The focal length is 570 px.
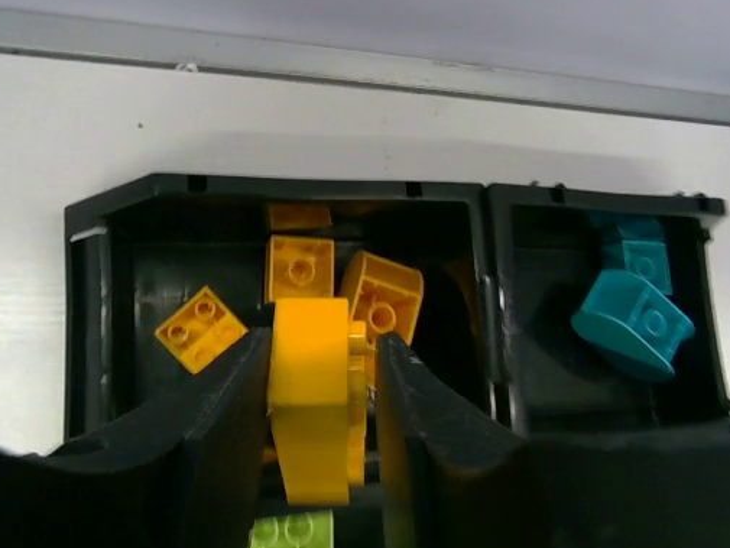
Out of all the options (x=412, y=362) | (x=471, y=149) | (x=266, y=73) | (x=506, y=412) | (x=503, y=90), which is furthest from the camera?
(x=503, y=90)

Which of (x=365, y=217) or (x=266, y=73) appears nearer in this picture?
(x=365, y=217)

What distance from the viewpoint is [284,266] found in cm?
27.2

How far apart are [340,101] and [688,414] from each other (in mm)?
268

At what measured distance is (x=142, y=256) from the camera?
0.272 metres

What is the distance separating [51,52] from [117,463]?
0.292 metres

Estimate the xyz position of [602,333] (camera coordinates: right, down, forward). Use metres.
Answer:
(0.129, 0.032, 0.312)

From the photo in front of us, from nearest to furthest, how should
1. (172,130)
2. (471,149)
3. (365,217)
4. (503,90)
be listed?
(365,217)
(172,130)
(471,149)
(503,90)

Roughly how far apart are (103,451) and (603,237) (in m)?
0.324

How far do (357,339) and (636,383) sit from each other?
275 millimetres

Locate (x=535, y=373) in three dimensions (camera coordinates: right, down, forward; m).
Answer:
(0.099, 0.058, 0.331)

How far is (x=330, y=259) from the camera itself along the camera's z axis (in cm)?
27.7

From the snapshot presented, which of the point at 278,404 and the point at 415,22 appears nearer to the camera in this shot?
the point at 278,404

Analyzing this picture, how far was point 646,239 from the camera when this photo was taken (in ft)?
1.111

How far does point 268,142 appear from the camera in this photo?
0.305 m

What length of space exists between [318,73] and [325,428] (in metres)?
0.250

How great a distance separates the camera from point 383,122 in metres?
0.329

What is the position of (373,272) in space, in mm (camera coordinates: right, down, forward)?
(4, -1, 270)

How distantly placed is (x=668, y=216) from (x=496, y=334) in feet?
0.396

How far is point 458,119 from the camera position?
0.345m

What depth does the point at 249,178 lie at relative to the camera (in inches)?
8.62

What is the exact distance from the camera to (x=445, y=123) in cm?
34.2

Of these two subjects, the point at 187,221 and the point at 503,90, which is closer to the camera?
the point at 187,221
